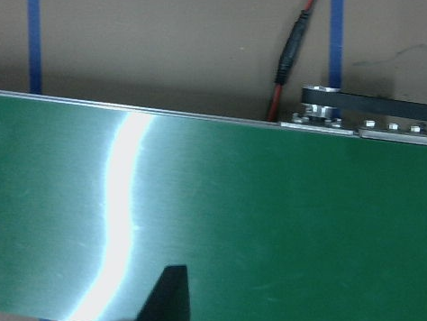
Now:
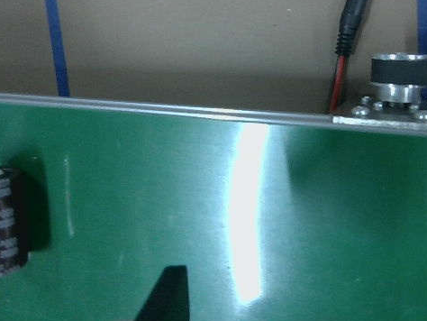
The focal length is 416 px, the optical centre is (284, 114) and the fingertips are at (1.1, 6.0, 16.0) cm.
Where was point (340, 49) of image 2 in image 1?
[278, 79]
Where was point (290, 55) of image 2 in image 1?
[241, 80]
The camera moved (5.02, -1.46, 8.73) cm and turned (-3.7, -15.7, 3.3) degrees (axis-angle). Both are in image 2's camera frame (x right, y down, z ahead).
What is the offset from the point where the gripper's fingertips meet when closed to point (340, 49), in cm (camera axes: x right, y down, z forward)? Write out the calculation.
Match in image 1: (278, 79)
Lens distortion: small
With the camera's turn undone = (278, 79) rotated by (3.7, 15.7, -3.3) degrees = (392, 47)
Shift in x = 392 − 340 = 52 px
Pixels from centre = 392 − 284 = 108 px
Depth = (focal length × move right − pixels from centre × move ahead) ÷ shift = (416 × 5.02 − 108 × 8.73) ÷ 52 = (2088.32 − 942.84) ÷ 52 = 1145.48 ÷ 52 = 22.0 cm
Right of the camera = (x − centre x) × depth ÷ focal length = (340 − 284) × 22.0 ÷ 416 = 3.0 cm
Down from the camera = (y − centre y) × depth ÷ focal length = (49 − 114) × 22.0 ÷ 416 = -3.4 cm
Offset = (right, down, depth) − fingertips = (3.0, -3.4, 22.0) − (1.1, 6.0, 16.0) = (1.9, -9.4, 6.0) cm
Between the fingers? no
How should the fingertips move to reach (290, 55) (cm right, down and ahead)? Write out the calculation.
Match in image 1: (241, 80)
Lens distortion: small
With the camera's turn undone = (241, 80) rotated by (3.7, 15.7, -3.3) degrees = (353, 51)
Shift in x = 353 − 290 = 63 px
Pixels from centre = 353 − 284 = 69 px
Depth = (focal length × move right − pixels from centre × move ahead) ÷ shift = (416 × 5.02 − 69 × 8.73) ÷ 63 = (2088.32 − 602.37) ÷ 63 = 1485.95 ÷ 63 = 23.6 cm
Right of the camera = (x − centre x) × depth ÷ focal length = (290 − 284) × 23.6 ÷ 416 = 0.3 cm
Down from the camera = (y − centre y) × depth ÷ focal length = (55 − 114) × 23.6 ÷ 416 = -3.3 cm
Offset = (right, down, depth) − fingertips = (0.3, -3.3, 23.6) − (1.1, 6.0, 16.0) = (-0.8, -9.3, 7.6) cm
Between the fingers? no
